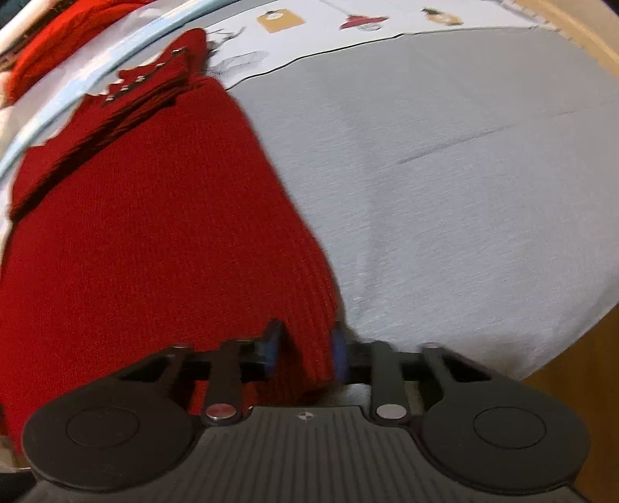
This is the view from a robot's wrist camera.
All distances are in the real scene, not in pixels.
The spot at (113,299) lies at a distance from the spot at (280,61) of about 12.6 inches.
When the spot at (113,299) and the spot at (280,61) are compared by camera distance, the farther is the spot at (280,61).
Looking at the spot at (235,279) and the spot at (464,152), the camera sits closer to the spot at (235,279).
